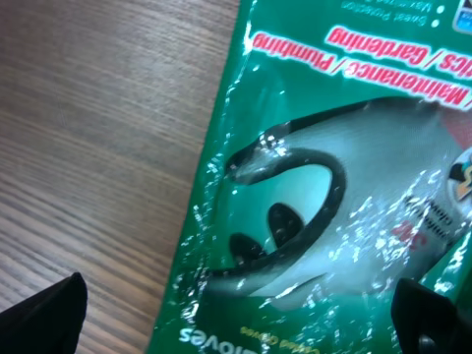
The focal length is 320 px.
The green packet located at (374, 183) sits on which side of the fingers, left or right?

Right

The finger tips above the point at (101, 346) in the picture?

Yes

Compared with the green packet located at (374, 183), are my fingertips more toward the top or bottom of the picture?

Bottom

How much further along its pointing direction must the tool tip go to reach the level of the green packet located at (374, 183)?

Approx. 4 centimeters

